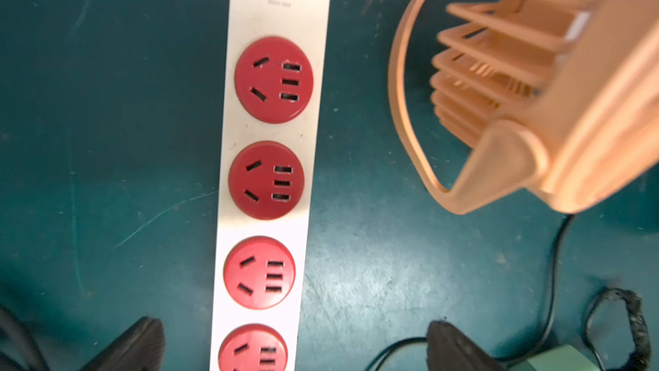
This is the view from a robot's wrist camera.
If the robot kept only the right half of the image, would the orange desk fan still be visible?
yes
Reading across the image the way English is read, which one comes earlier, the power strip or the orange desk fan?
the power strip
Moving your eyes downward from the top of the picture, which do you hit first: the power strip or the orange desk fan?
the power strip
